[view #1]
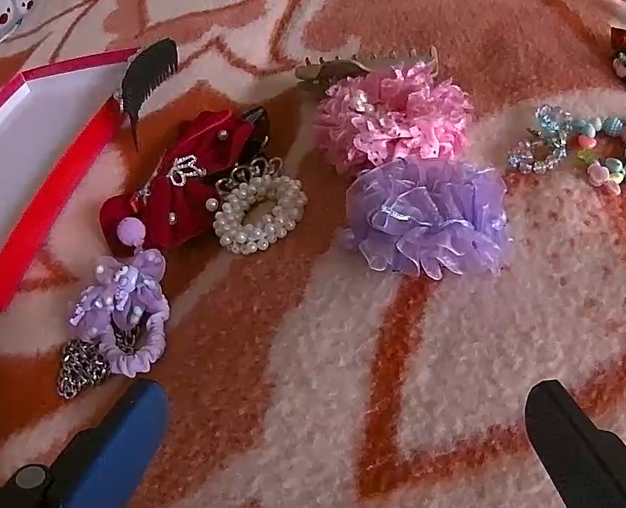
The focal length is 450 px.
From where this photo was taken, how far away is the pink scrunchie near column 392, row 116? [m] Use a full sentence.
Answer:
The pink scrunchie near column 392, row 116 has a depth from the camera of 0.226 m.
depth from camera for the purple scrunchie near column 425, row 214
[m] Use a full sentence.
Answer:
The camera sees the purple scrunchie near column 425, row 214 at a depth of 0.168 m.
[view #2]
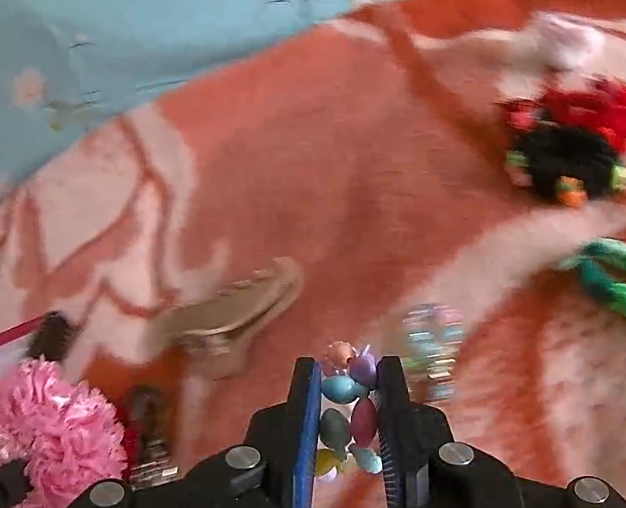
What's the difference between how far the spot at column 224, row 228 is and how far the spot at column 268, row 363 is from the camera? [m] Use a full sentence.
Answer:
The camera's distance to the spot at column 224, row 228 is greater than its distance to the spot at column 268, row 363 by 0.115 m.
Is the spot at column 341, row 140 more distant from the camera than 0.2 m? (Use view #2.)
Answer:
Yes
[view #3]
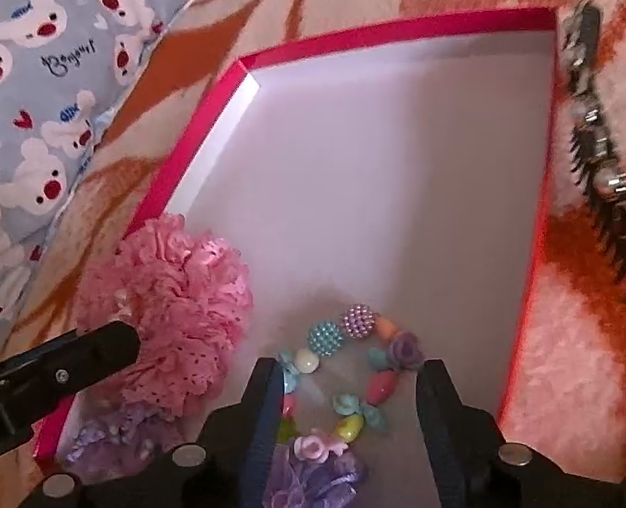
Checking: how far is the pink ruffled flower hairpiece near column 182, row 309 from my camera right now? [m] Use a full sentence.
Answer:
Looking through the camera, the pink ruffled flower hairpiece near column 182, row 309 is about 0.181 m away.
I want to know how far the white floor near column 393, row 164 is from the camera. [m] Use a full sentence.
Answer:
The camera sees the white floor near column 393, row 164 at a depth of 0.200 m.
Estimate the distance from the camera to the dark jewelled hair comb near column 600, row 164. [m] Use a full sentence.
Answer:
The distance between the lens and the dark jewelled hair comb near column 600, row 164 is 0.106 m.
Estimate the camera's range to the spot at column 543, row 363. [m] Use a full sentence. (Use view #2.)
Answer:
From the lens, the spot at column 543, row 363 is about 0.177 m away.
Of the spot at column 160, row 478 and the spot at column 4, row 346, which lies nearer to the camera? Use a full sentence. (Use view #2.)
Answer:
Of the spot at column 4, row 346 and the spot at column 160, row 478, the one nearer the lens is the spot at column 160, row 478.
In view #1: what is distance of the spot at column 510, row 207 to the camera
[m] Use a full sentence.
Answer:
By my estimate, the spot at column 510, row 207 is 0.216 m from the camera.
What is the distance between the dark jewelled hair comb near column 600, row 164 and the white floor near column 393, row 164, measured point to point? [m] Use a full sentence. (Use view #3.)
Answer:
The direct distance between the dark jewelled hair comb near column 600, row 164 and the white floor near column 393, row 164 works out to 0.104 m.
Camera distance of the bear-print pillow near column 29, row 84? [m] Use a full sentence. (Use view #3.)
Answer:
Looking through the camera, the bear-print pillow near column 29, row 84 is about 0.329 m away.
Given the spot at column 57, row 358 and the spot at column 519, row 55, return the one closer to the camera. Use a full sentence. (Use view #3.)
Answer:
Of the spot at column 519, row 55 and the spot at column 57, row 358, the one nearer the lens is the spot at column 57, row 358.
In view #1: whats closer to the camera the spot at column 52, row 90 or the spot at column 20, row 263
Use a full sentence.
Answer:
The spot at column 52, row 90 and the spot at column 20, row 263 differ in depth, and the closer of them is the spot at column 20, row 263.
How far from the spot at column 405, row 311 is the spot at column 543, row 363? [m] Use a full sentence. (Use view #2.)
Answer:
The direct distance between the spot at column 543, row 363 and the spot at column 405, row 311 works out to 0.078 m.
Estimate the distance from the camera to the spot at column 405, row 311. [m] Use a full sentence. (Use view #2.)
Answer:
The spot at column 405, row 311 appears at a camera distance of 0.231 m.
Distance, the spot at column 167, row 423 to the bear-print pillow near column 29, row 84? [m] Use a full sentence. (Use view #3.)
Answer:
The vector from the spot at column 167, row 423 to the bear-print pillow near column 29, row 84 has a length of 0.337 m.
